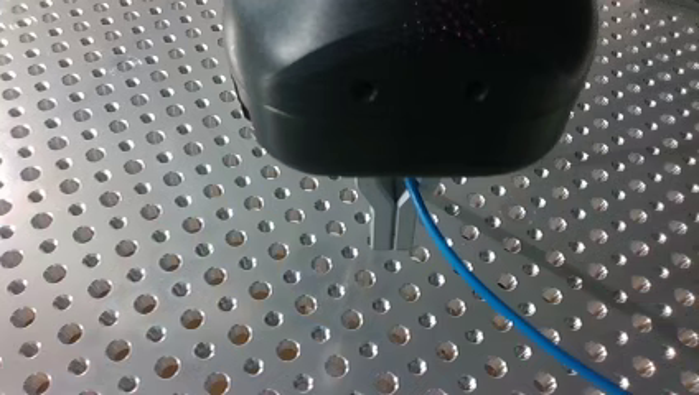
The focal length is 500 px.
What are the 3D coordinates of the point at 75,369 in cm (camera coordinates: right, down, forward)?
(-10.5, 5.8, 18.7)

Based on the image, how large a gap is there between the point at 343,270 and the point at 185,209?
78 millimetres

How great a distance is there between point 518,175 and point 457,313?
0.087 m

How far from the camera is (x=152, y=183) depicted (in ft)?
0.770

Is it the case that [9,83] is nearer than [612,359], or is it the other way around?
[612,359]

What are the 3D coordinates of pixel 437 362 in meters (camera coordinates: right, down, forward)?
(0.033, 0.060, 0.201)

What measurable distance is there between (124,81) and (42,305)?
0.128m

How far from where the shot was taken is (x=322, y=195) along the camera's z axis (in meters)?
0.241

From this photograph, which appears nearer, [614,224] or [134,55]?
[614,224]

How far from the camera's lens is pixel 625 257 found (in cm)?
23.8

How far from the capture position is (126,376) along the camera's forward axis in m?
0.186

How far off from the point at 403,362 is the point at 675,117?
0.746ft

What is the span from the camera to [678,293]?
23.0 centimetres

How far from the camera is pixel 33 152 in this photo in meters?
0.238

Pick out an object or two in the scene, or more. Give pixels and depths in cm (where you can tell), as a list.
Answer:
- perforated table [165, 272]: 21.1 cm
- blue cable [495, 303]

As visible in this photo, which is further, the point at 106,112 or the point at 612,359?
the point at 106,112

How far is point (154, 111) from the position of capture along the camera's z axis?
0.851ft

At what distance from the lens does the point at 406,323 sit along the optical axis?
0.684 ft
